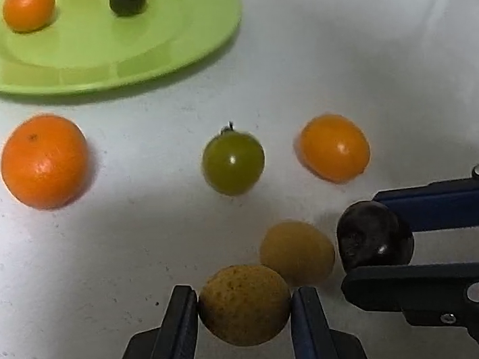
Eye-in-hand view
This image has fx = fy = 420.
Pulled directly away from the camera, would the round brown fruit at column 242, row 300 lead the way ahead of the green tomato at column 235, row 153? No
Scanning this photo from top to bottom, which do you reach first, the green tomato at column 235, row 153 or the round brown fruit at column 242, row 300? The green tomato
